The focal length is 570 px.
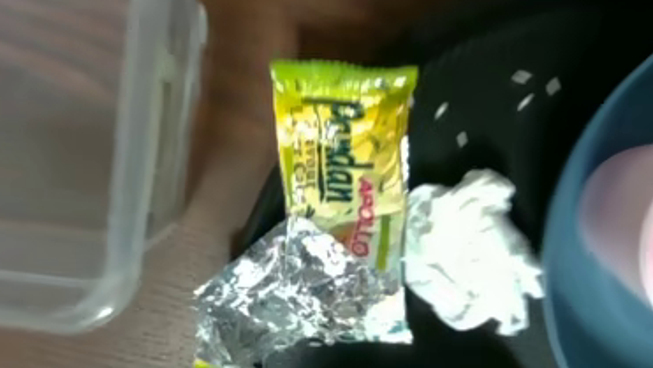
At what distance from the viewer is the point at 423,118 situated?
25.6cm

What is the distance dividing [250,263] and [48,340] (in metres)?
0.114

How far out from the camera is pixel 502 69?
253mm

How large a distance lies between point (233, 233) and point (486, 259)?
0.115m

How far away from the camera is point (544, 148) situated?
0.256m

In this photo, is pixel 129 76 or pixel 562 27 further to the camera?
pixel 562 27

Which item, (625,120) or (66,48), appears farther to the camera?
(66,48)

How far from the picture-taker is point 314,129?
230 mm

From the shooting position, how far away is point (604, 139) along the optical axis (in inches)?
9.24

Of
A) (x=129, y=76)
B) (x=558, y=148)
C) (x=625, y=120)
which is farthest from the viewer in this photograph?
(x=558, y=148)

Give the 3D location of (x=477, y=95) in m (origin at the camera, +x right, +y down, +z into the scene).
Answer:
(0.068, -0.039, 0.255)

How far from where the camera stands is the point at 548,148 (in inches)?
10.08

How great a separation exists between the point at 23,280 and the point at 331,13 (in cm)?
16.1

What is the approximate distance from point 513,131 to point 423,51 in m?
0.054

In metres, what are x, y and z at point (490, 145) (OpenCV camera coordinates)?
(0.074, -0.017, 0.256)

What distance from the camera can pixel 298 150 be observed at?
233mm

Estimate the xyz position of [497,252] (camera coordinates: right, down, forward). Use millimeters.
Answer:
(72, 29, 234)

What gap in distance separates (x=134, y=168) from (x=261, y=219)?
89 mm

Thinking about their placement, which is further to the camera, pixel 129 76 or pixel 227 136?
pixel 227 136

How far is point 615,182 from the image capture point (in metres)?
0.217

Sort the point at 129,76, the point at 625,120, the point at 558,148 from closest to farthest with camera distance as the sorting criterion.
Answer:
1. the point at 129,76
2. the point at 625,120
3. the point at 558,148

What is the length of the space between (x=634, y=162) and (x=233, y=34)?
0.174m

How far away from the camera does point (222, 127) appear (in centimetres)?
26.2
